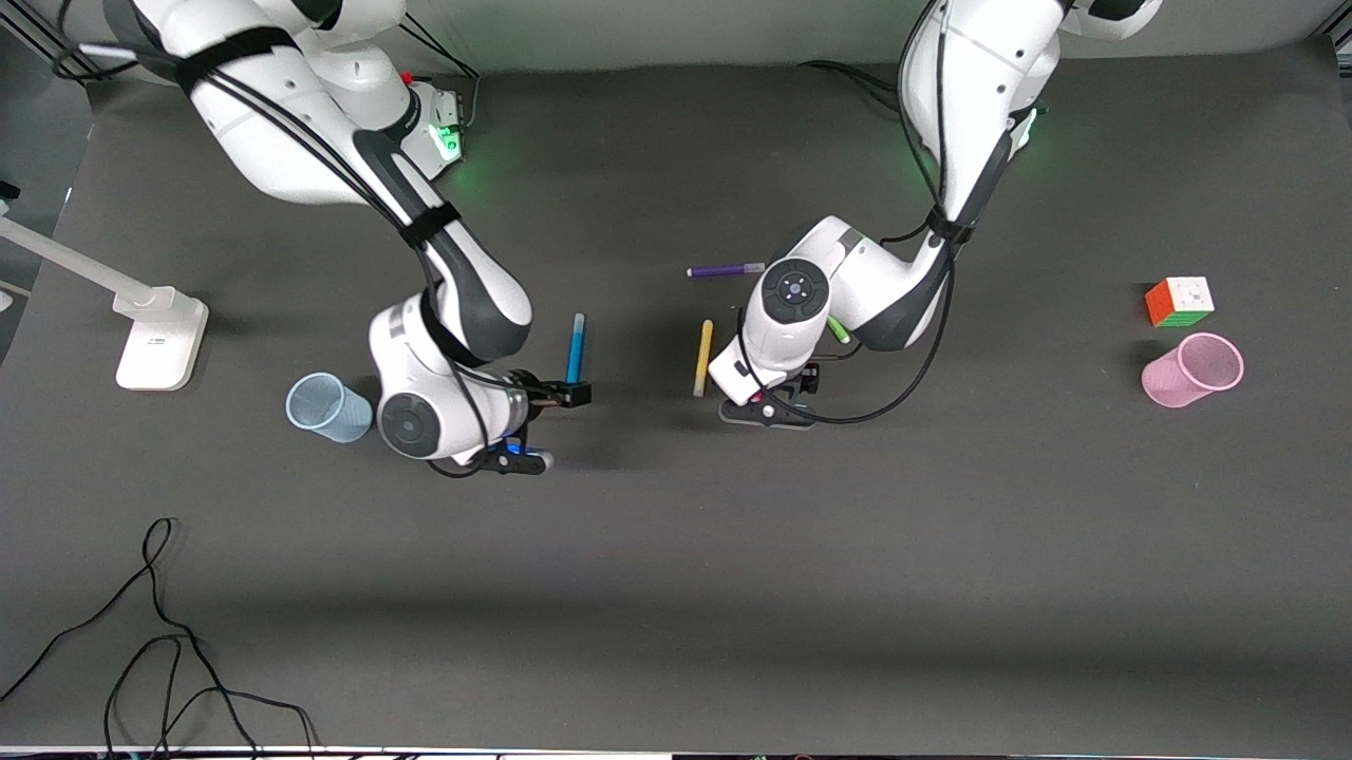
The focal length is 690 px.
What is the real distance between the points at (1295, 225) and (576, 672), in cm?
137.7
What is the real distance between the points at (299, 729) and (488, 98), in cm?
110.6
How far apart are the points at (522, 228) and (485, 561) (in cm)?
57.5
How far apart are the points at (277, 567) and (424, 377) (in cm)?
54.4
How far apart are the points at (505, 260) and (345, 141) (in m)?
0.567
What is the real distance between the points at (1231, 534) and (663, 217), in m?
0.988
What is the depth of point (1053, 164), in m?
1.226
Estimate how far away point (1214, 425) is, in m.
1.047
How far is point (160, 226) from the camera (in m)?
1.267
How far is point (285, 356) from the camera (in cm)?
116.2
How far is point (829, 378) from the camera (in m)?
1.103
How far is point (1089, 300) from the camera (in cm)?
112.9
